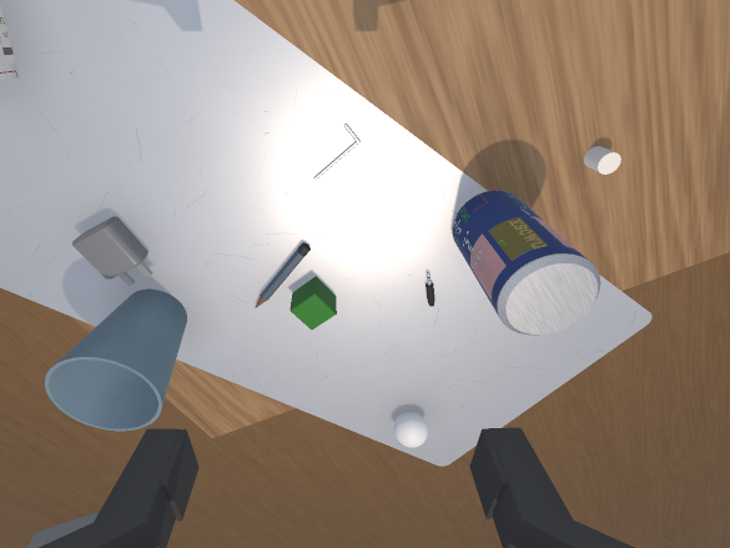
Between the plug at (429, 291) and the hex key at (343, 154), the one closer to the camera is the hex key.
In this image, the depth of the can at (524, 265) is roughly 25cm.
The range from the camera to the pencil at (283, 274) is 36cm.
The photo places the spot at pixel (149, 175) at a depth of 31cm.
The depth of the block at (313, 303) is 36cm.
The camera is separated from the cylinder at (602, 160) by 32cm.
